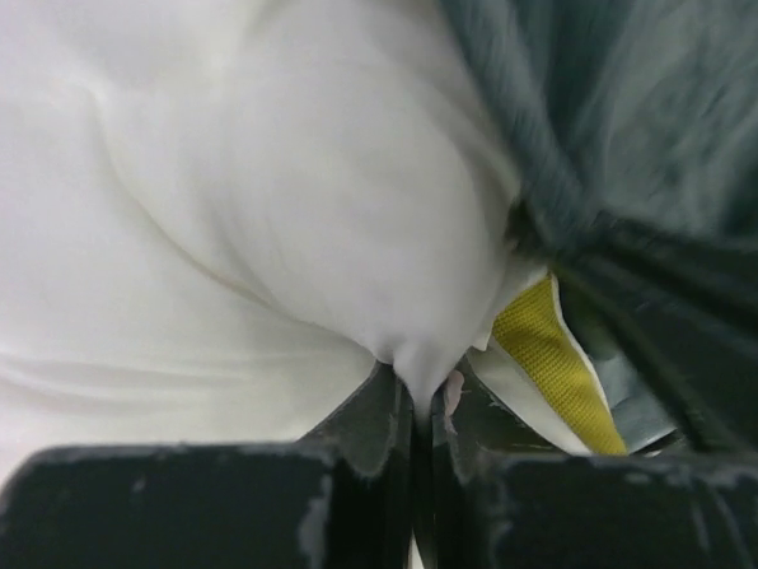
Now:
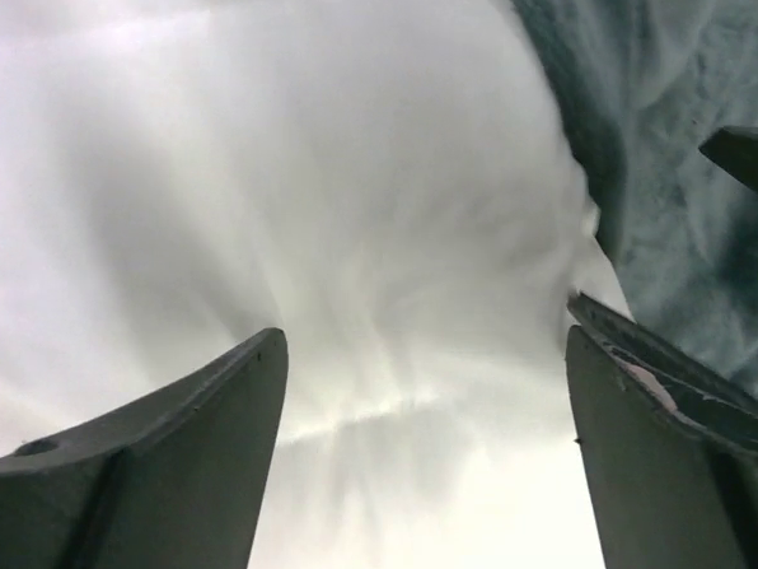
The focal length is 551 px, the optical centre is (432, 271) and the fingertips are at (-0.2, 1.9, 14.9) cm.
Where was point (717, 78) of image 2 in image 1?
[719, 56]
